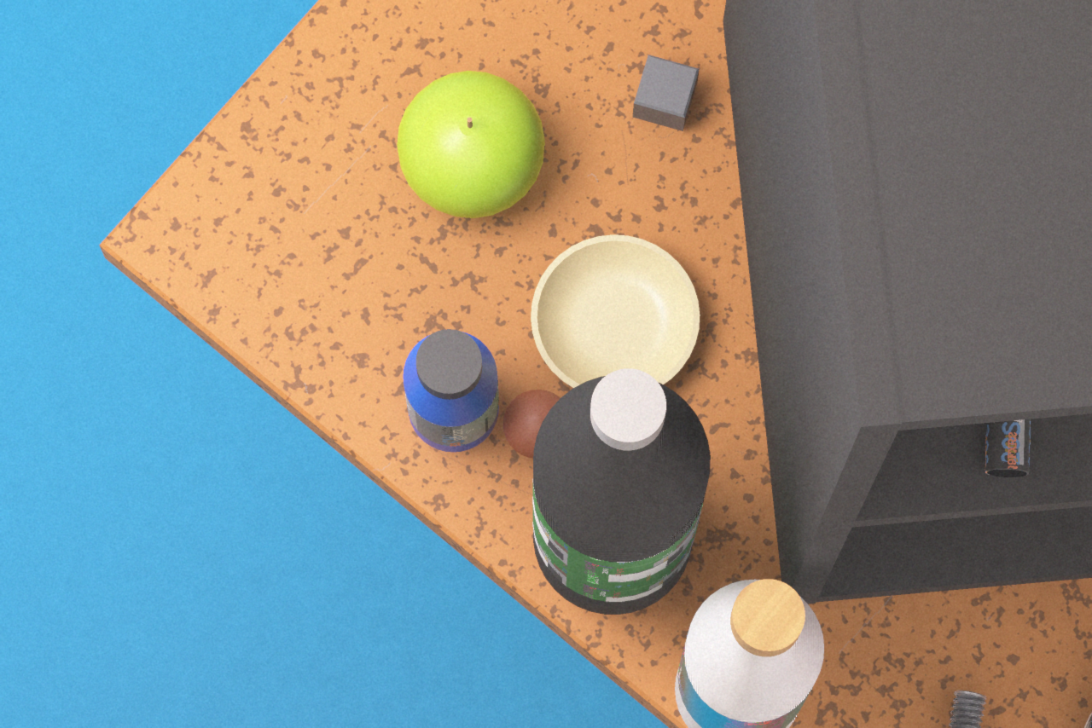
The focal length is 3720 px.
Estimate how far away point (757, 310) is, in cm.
177.2
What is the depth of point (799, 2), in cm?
144.0
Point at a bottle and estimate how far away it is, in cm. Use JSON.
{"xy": [749, 657], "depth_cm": 155.6}
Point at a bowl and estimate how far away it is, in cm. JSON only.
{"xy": [614, 310], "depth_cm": 179.1}
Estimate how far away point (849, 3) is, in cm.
138.7
